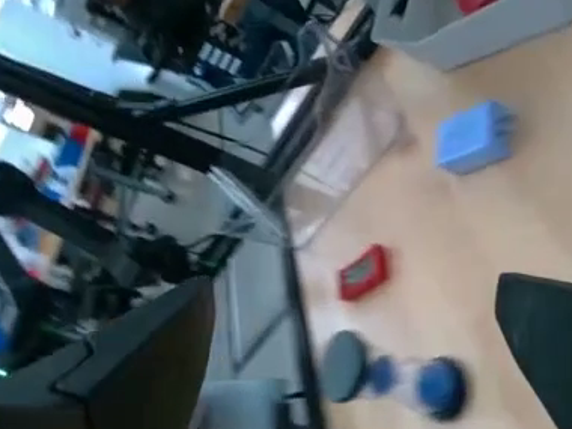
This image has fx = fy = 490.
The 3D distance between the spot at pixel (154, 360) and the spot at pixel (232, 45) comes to 209.4 cm.
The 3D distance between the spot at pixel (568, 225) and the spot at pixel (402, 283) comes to 16.2 cm.
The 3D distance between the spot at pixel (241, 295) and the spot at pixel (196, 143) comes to 24.1 cm.
